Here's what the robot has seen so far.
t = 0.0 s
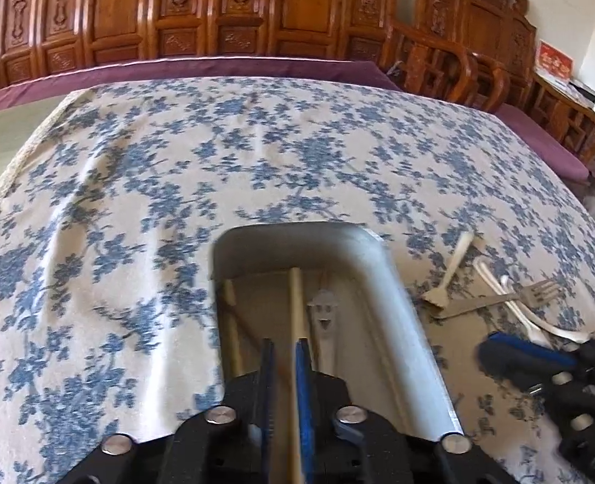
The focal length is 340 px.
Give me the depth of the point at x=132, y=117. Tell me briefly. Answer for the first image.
From the lens, the point at x=132, y=117 is about 44.4cm away.

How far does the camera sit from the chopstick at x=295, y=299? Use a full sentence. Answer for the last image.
The range from the camera to the chopstick at x=295, y=299 is 25.6cm.

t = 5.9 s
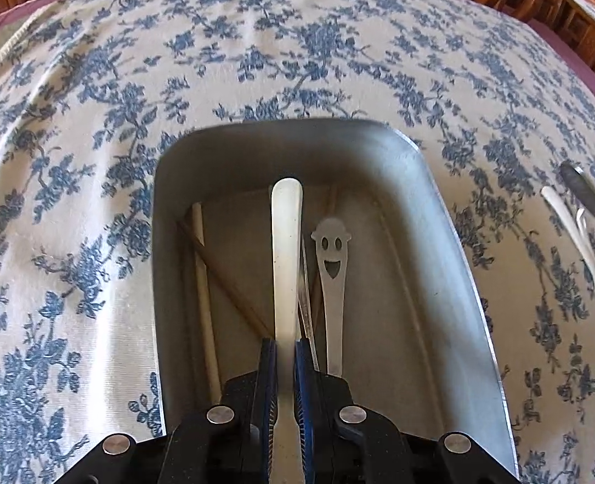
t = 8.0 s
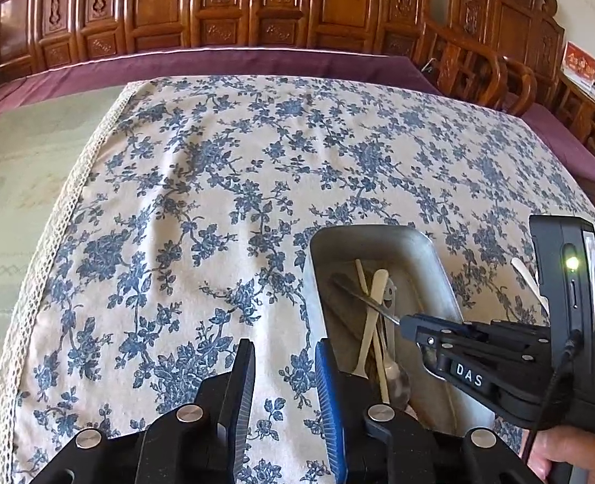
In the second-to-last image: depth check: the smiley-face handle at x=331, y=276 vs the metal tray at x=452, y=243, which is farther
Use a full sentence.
When the smiley-face handle at x=331, y=276 and the metal tray at x=452, y=243 are compared by camera distance, the farther is the smiley-face handle.

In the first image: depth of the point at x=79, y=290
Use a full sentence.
The picture puts the point at x=79, y=290 at a depth of 23.3cm.

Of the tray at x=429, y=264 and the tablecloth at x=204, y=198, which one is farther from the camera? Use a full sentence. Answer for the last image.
Depth comparison of the tablecloth at x=204, y=198 and the tray at x=429, y=264: the farther is the tablecloth.

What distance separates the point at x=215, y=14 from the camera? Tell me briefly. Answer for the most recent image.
The point at x=215, y=14 lies at roughly 103.2cm from the camera.

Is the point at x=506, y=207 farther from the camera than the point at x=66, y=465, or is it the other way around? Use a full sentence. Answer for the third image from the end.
Depth comparison of the point at x=506, y=207 and the point at x=66, y=465: the farther is the point at x=506, y=207.

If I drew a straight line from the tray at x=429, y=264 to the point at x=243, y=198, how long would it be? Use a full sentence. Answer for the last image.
Measured point to point, the tray at x=429, y=264 and the point at x=243, y=198 are 22.0cm apart.

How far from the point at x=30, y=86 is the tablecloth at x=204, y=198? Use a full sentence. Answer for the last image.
The 3D distance between the tablecloth at x=204, y=198 and the point at x=30, y=86 comes to 117.1cm.

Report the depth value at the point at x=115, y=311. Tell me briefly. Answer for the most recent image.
The point at x=115, y=311 lies at roughly 27.7cm from the camera.

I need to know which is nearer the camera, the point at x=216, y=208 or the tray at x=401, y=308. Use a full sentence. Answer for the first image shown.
Between the point at x=216, y=208 and the tray at x=401, y=308, the one more in the foreground is the tray at x=401, y=308.

